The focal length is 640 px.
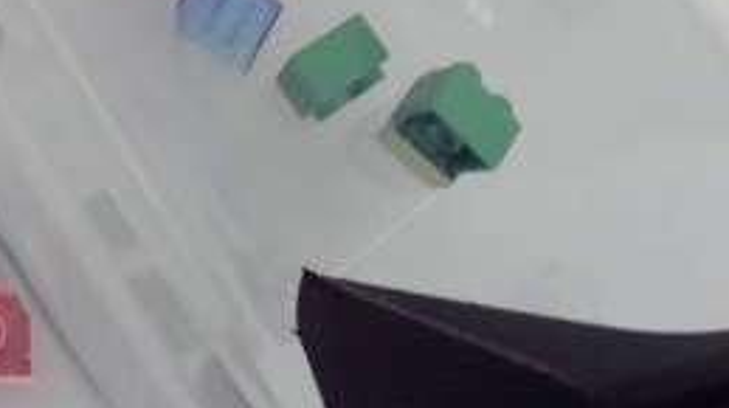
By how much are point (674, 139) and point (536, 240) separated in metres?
0.19

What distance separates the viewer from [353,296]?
94mm

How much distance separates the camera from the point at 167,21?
0.26 metres

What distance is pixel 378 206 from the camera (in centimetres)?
28.0

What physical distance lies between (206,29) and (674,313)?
0.31m

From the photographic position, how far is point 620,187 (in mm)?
372

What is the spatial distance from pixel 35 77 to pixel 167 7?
0.07 metres

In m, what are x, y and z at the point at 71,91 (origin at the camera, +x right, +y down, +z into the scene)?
(-0.115, -0.044, 0.231)

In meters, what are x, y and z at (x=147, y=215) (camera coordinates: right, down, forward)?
(-0.080, 0.005, 0.229)

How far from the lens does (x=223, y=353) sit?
0.737 ft

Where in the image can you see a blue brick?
(229, 18)

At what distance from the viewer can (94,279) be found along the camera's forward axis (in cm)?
21.1

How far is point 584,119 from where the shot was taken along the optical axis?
1.241ft

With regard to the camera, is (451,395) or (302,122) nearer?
(451,395)

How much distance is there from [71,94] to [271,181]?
3.48 inches

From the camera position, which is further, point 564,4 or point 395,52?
point 564,4

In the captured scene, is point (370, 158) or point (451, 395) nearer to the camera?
point (451, 395)

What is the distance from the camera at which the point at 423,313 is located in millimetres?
82
